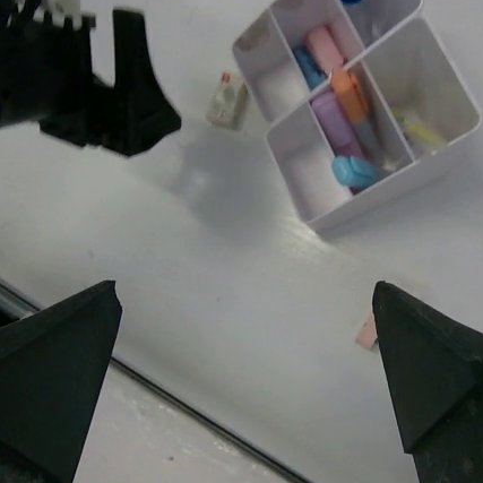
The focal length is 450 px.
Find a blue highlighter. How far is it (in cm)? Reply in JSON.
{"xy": [354, 173], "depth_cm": 33.1}
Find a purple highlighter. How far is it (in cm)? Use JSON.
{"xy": [336, 126], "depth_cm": 36.8}
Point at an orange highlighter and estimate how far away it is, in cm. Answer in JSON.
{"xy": [346, 86], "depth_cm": 33.4}
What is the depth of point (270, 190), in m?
0.463
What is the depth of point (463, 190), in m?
0.415
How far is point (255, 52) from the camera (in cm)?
43.6
